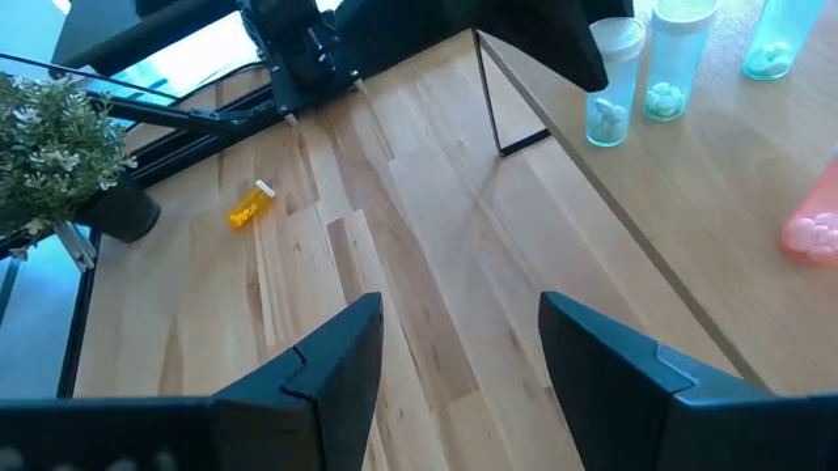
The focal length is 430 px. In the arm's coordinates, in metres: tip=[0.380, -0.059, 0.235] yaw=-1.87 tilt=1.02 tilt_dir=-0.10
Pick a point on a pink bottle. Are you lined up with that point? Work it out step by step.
Pink bottle: at (809, 229)
Going straight down, the gripper lands at: (545, 457)
Offset right in the image ~ 0.129 m
Offset up in the image ~ 0.057 m
Image right, in the arm's axes = (cos(yaw), sin(yaw)) = (cos(-1.87), sin(-1.87)) = (-0.295, -0.956)
Image up, in the arm's axes = (-sin(yaw), cos(yaw)) = (0.956, -0.295)
Move = offset right * image right + offset up * image up = 0.129 * (-0.295, -0.956) + 0.057 * (0.956, -0.295) = (0.016, -0.140) m
New position = tip + move = (0.380, -0.059) + (0.016, -0.140) = (0.396, -0.199) m
Length of the move = sqrt(0.016**2 + (-0.140)**2) = 0.141 m
Lined up (within 0.02 m)? 0.141 >= 0.02, so no
